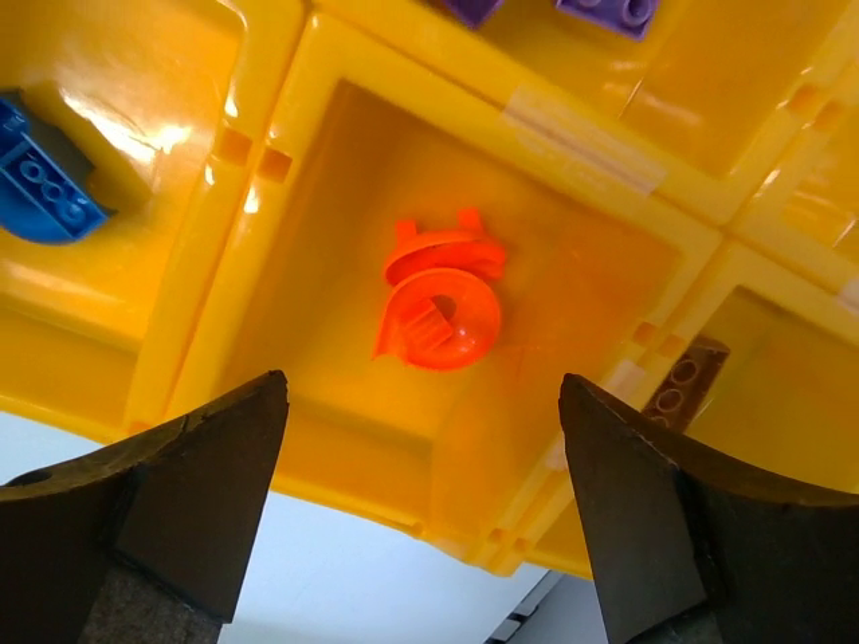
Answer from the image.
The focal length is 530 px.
To place the blue brick @ (x=40, y=168) at the brown brick @ (x=682, y=383), the robot would have to move it horizontally to the right in the image.
Vertical direction of the blue brick @ (x=40, y=168) from the brown brick @ (x=682, y=383) in the frame: up
